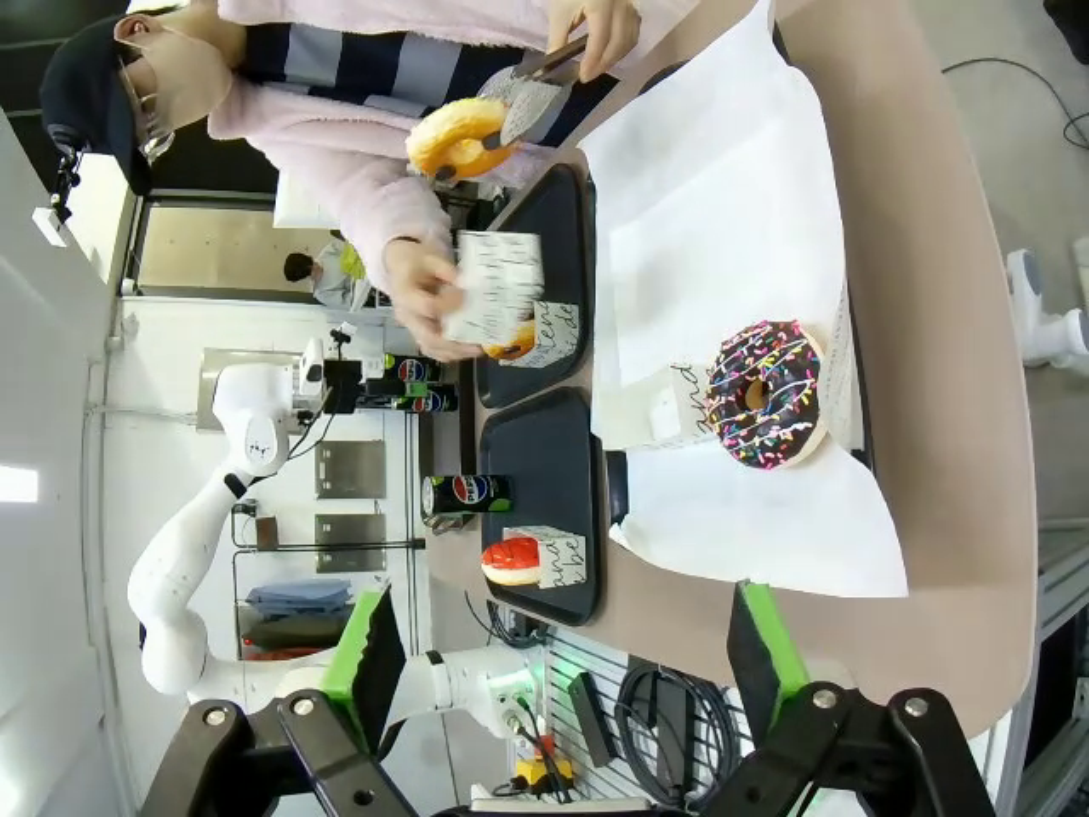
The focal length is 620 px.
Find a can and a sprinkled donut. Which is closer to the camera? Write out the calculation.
Can: pixel (460, 494), depth ≈ 73.5 cm
Sprinkled donut: pixel (761, 392), depth ≈ 35.2 cm
Compare the depths: 35.2 < 73.5
Answer: sprinkled donut
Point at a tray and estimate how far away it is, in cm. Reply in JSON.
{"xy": [538, 443], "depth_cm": 70.2}
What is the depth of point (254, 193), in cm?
399.4
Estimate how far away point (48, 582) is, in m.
2.547
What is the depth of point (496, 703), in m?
0.961
